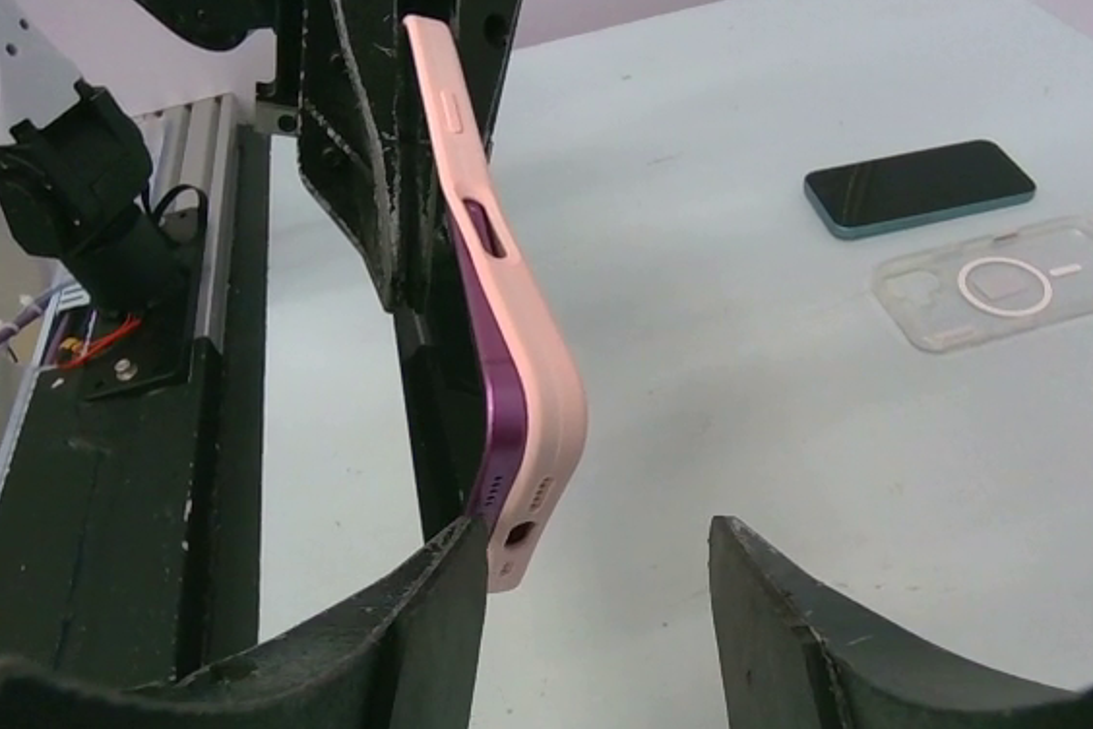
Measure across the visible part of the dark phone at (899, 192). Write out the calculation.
Real size ≈ 15.2 cm
Edges: (814, 209), (1021, 168)
Size in pixels = √((1021 − 814)² + (209 − 168)²) = 211 px
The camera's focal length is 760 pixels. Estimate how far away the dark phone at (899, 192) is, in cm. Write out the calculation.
Distance = focal length × real size / size in pixels = 760 × 15.2 / 211 = 54.7 cm
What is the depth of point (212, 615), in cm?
39.8
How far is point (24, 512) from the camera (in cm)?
44.0
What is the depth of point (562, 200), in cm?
57.6
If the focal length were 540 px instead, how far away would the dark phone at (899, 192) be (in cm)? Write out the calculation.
Distance = focal length × real size / size in pixels = 540 × 15.2 / 211 = 38.9 cm
